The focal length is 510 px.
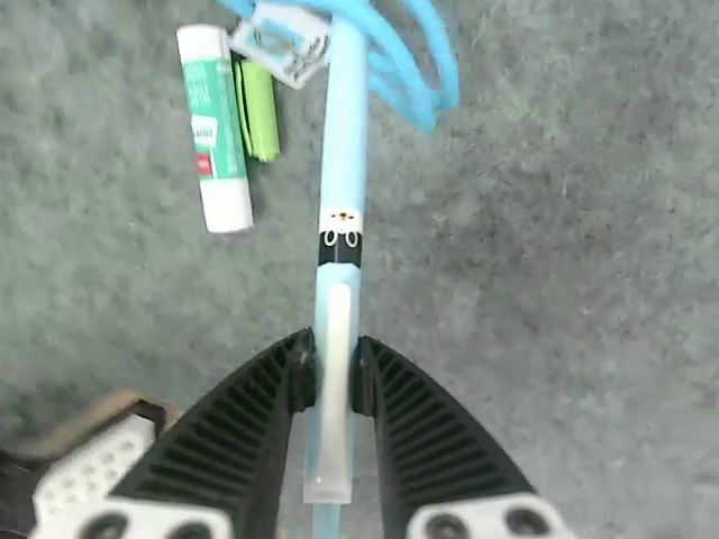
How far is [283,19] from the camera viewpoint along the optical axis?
21.4 cm

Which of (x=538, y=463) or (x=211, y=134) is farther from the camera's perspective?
(x=538, y=463)

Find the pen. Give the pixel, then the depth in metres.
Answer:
(343,168), 0.137 metres

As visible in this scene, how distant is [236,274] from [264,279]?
0.013m

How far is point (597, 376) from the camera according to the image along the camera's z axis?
277mm

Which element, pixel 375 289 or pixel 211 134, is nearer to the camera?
pixel 211 134

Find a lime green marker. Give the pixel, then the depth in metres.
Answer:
[260,107], 0.219 metres

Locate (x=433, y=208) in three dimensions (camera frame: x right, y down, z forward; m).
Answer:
(0.031, -0.030, 0.248)

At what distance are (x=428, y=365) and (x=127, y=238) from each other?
15.9 cm

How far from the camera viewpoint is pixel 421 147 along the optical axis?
9.53 inches

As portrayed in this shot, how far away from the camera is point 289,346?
0.128m

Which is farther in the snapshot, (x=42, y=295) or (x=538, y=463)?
(x=538, y=463)

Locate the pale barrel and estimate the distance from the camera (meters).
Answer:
(334,376), 0.133 meters

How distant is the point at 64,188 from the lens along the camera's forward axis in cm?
22.5

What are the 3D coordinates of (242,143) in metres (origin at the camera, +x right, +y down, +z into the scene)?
(-0.055, -0.055, 0.218)

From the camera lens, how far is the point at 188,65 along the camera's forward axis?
20.4cm

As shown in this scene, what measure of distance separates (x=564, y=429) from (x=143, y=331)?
0.227 meters

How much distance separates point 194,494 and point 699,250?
280 millimetres

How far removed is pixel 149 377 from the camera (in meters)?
0.247

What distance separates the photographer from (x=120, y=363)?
0.244m

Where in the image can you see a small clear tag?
[282, 34]
